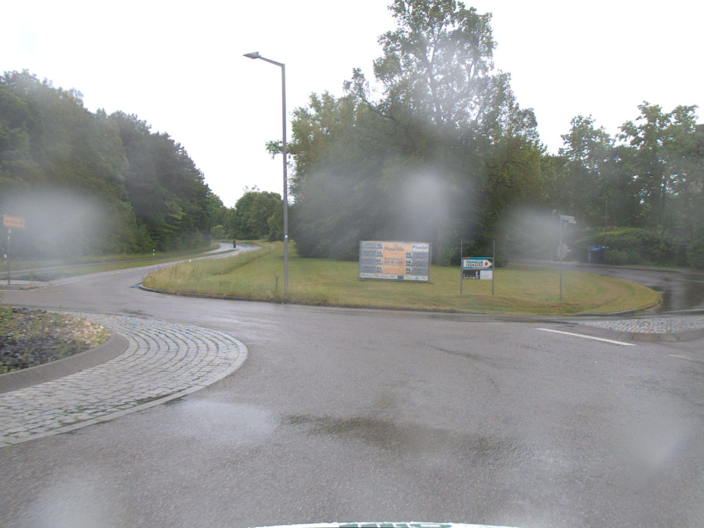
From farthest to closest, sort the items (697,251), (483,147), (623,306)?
(483,147) → (697,251) → (623,306)

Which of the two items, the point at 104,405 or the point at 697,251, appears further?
the point at 697,251

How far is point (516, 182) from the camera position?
61.4 metres

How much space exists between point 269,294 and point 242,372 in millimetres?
16292

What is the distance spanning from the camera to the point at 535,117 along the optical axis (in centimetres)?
6078

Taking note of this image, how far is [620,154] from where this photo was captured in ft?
249

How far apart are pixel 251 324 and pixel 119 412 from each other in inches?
363

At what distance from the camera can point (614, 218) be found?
79.1 metres

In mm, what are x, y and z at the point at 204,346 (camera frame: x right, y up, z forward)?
(-2500, -1341, 12118)

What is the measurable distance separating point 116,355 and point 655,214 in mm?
74812

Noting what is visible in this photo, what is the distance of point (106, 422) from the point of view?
252 inches

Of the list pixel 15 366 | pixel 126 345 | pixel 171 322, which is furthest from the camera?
pixel 171 322

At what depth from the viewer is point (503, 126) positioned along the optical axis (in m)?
55.6

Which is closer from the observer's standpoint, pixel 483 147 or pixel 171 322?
pixel 171 322

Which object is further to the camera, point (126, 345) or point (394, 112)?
point (394, 112)

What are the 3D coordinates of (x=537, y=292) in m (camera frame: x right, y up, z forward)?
(7.92, -1.16, 30.19)

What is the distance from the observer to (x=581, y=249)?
71402mm

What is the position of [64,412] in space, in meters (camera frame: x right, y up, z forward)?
(-2.77, -1.37, 6.87)

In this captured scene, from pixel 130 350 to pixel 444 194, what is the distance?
48.0 m

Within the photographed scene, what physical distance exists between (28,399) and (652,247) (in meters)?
66.5

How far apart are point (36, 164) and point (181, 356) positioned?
236 ft

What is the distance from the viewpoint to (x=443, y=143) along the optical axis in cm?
5747

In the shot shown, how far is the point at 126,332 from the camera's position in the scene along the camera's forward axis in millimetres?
14375
